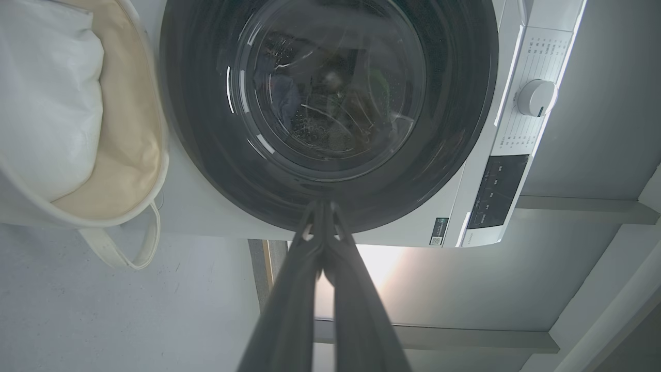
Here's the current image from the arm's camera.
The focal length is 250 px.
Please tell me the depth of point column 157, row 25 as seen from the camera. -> 33.8 cm
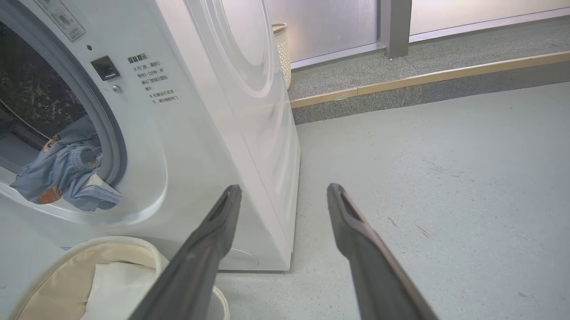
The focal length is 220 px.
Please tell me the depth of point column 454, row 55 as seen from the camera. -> 79.9 cm
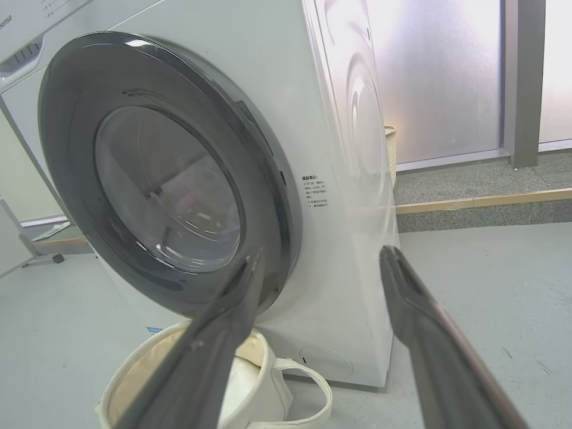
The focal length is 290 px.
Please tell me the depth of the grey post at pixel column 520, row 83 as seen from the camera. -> 84.5 cm
